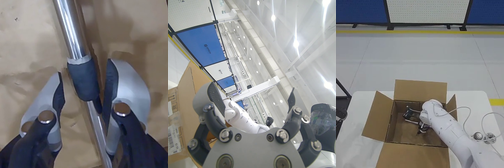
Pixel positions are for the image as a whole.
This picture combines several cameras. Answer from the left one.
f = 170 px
**Give me the width of the black sleeve located at (84, 81), please. A rough figure will do. Write numbers in words.**
two centimetres

**How far away from the viewer does the black sleeve located at (84, 81) sit? A rough figure will do. Write numbers in words.**
twelve centimetres

